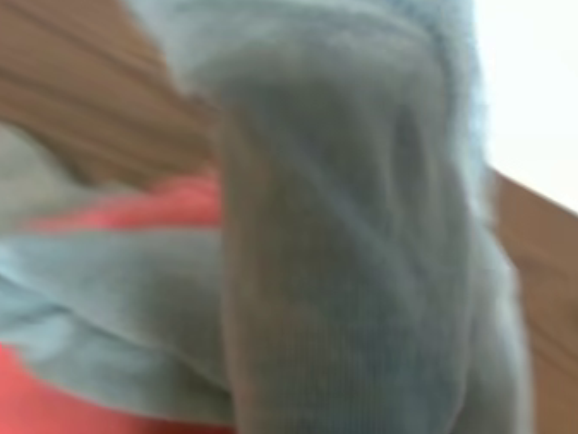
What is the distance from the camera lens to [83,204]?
0.363 m

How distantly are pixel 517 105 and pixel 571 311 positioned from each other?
166 millimetres

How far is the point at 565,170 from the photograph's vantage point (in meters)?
0.412

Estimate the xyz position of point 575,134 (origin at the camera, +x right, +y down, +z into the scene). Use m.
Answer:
(0.210, -0.062, 0.385)

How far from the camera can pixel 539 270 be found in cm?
41.9

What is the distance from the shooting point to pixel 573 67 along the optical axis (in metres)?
0.351

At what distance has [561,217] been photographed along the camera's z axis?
0.454 m

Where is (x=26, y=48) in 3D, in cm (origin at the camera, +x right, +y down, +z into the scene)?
(-17.5, -11.4, 42.3)

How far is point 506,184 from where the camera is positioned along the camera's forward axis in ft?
1.502

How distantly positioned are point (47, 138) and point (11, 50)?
3.00 inches

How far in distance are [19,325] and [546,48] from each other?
1.113ft

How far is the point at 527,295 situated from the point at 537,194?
10.3cm

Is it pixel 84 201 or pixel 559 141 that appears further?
pixel 559 141

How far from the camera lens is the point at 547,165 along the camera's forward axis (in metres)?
0.416

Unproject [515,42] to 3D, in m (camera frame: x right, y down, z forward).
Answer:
(0.150, -0.117, 0.357)

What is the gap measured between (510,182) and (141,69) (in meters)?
0.304

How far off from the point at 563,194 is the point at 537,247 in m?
0.049

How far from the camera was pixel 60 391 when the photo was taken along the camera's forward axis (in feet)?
0.859

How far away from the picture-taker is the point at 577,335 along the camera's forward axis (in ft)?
1.294
